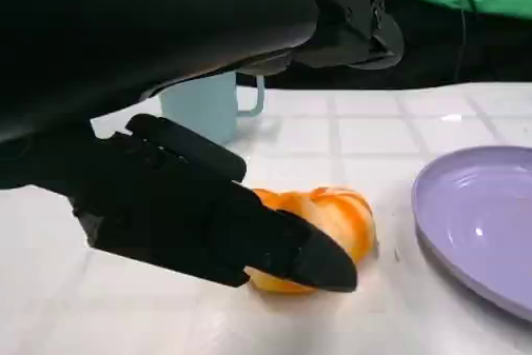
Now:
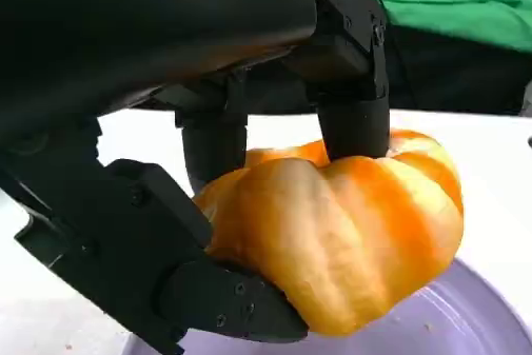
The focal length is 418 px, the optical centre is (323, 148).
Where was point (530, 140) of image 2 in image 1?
out of view
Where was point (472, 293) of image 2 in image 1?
out of view
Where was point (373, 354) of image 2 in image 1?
out of view
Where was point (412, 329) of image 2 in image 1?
out of view
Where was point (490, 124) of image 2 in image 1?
out of view
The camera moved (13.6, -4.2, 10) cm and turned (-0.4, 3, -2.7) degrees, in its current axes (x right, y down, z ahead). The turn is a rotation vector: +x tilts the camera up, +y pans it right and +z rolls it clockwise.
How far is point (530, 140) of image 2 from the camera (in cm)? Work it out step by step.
Match in image 1: out of view, so can't triangulate
Depth by eye ≈ 46.1 cm
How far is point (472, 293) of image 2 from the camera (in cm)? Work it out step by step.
Match in image 1: out of view, so can't triangulate
Depth by eye ≈ 23.7 cm
